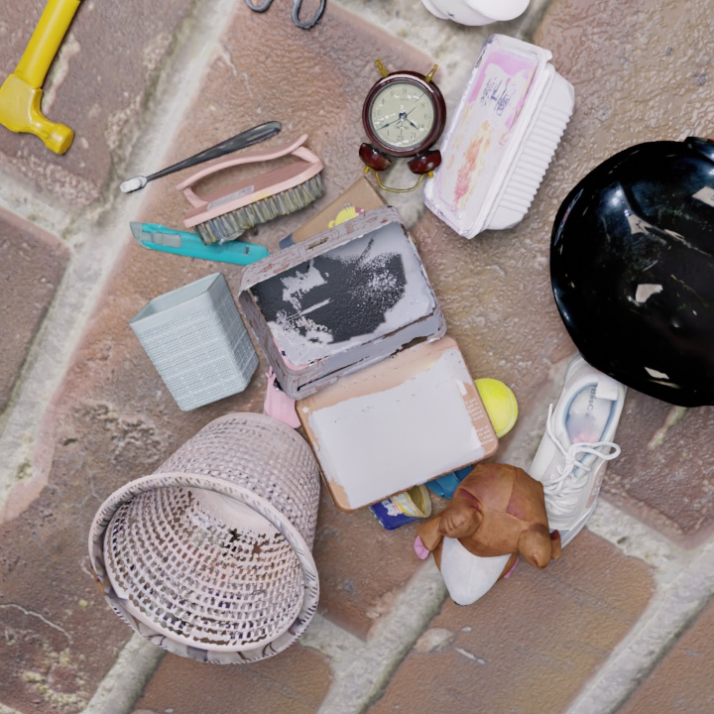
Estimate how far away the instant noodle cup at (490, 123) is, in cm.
84.0
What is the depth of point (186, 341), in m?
0.902
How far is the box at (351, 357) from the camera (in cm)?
89.7
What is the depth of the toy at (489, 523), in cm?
93.7
